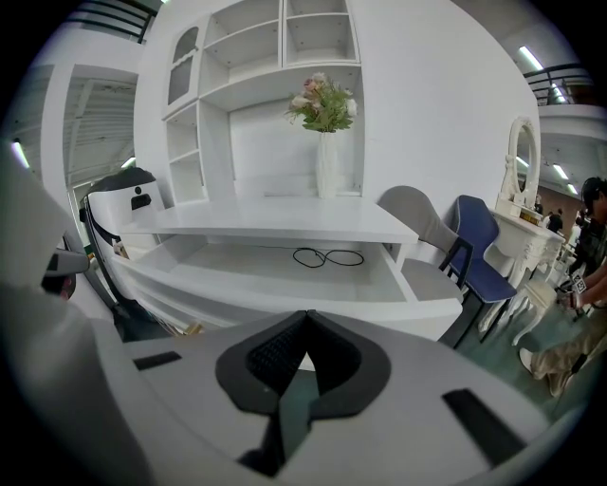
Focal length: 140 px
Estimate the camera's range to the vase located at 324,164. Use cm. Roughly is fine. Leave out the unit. 41
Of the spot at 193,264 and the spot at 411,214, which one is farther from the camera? spot at 411,214
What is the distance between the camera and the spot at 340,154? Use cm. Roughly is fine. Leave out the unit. 66
